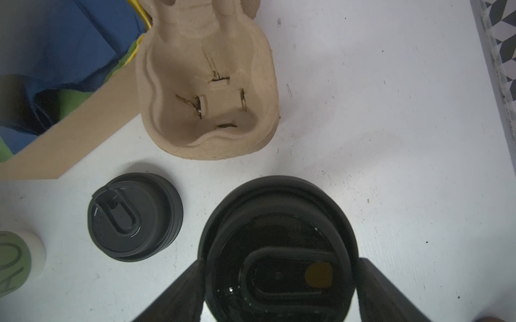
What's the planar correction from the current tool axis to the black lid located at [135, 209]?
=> Left 13.7 centimetres; down 3.1 centimetres.
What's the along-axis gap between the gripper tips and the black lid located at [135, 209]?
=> About 8.1 centimetres.
